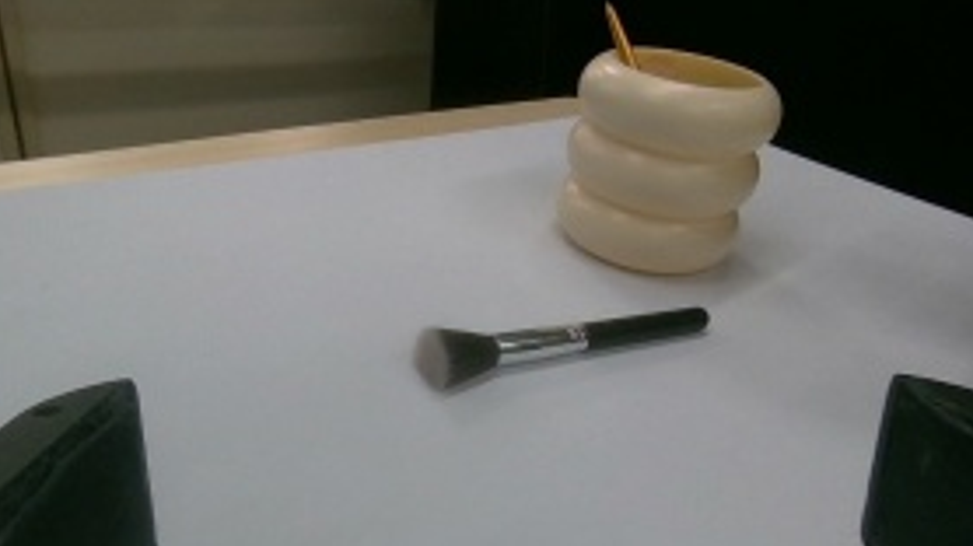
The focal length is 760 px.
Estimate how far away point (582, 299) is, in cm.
37.8
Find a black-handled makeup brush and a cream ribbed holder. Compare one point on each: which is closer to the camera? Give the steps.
Black-handled makeup brush: pixel (460, 355), depth ≈ 29.7 cm
Cream ribbed holder: pixel (680, 117), depth ≈ 35.7 cm
Depths: 29.7 < 35.7
Closer: black-handled makeup brush
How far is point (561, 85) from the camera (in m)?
1.52
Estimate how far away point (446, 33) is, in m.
1.46
